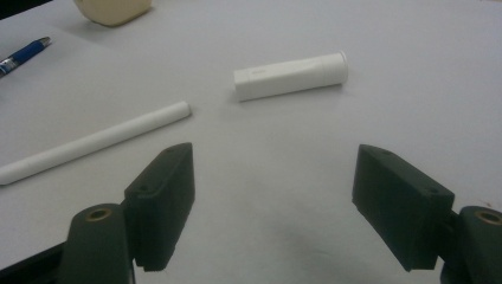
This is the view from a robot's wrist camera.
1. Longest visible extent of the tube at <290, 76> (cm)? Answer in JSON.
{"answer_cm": 8.8}
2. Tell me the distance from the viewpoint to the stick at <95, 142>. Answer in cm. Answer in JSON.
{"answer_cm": 19.4}
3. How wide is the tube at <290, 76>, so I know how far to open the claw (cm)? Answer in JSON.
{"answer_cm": 2.4}
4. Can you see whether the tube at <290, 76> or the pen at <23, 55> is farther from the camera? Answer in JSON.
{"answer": "pen"}
